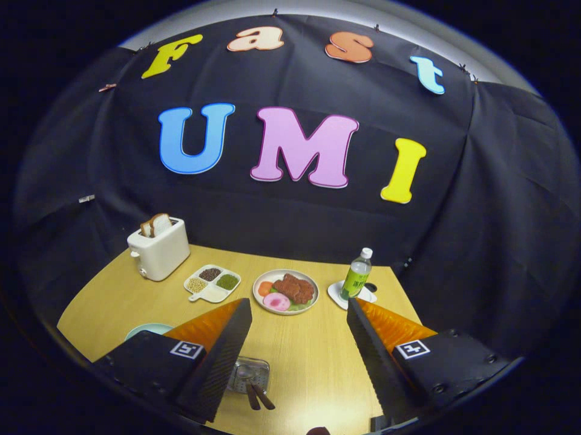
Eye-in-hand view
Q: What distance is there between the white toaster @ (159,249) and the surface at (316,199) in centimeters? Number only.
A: 56.9
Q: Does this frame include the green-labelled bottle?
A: Yes
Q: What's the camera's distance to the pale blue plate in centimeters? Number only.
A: 33.9
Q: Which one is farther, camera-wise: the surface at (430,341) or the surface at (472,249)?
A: surface at (472,249)
